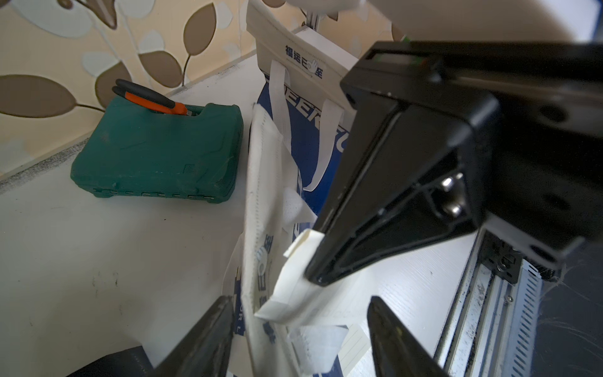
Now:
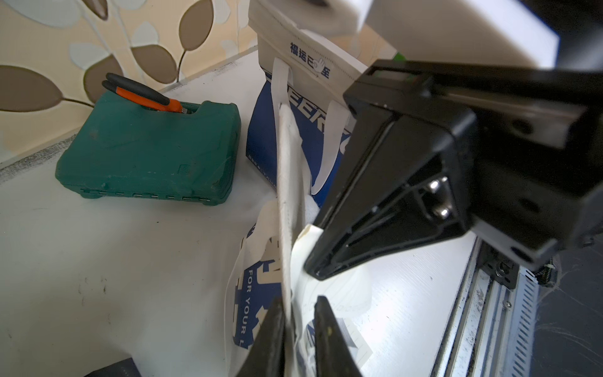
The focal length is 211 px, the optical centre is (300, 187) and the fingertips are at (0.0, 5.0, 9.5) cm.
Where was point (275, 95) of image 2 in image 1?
[273, 96]
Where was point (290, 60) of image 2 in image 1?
[286, 62]
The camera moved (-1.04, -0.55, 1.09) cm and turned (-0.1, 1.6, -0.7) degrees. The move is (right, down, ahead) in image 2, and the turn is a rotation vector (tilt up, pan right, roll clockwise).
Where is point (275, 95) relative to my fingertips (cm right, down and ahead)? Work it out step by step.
In image 1: (273, 96)
Lens distortion: small
Corrected for the turn = (273, 96) rotated by (0.1, -1.6, 0.7) degrees = (268, 95)
Shift in x = 268 - 275 = -7 px, too small to triangulate
Estimated depth ~ 26.6 cm
Right of the camera ~ -3.2 cm
Down from the camera ~ -10.9 cm
Offset = (right, down, depth) - fingertips = (-3.2, -10.9, 26.6) - (0.0, 5.0, 9.5) = (-3.2, -15.9, 17.1) cm
Between the fingers? no
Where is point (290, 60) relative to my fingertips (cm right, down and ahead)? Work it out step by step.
In image 1: (286, 62)
Lens distortion: small
Corrected for the turn = (286, 62) rotated by (0.1, -1.6, 0.7) degrees = (282, 61)
Shift in x = 282 - 290 = -8 px, too small to triangulate
Estimated depth ~ 22.6 cm
Right of the camera ~ -1.2 cm
Down from the camera ~ -12.8 cm
Offset = (right, down, depth) - fingertips = (-1.2, -12.8, 22.6) - (0.0, 5.0, 9.5) = (-1.2, -17.8, 13.1) cm
Between the fingers? no
